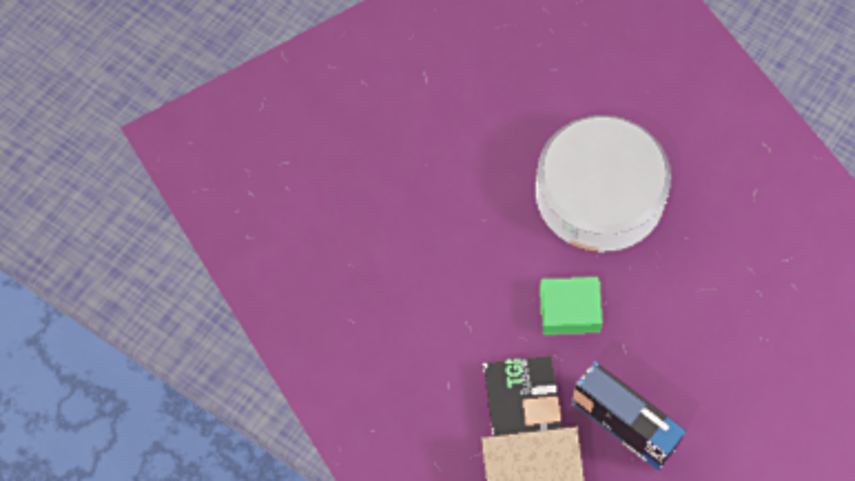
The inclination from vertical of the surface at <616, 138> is 90 degrees.
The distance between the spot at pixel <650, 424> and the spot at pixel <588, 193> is 15.5 cm.
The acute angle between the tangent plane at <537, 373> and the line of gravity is 90 degrees.
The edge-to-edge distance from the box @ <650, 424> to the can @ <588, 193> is 8.8 cm.
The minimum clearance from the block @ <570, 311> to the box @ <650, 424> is 3.3 cm.
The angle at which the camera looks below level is 65 degrees.
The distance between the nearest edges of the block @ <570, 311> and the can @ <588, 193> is 2.3 cm.
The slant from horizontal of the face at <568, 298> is 0 degrees.
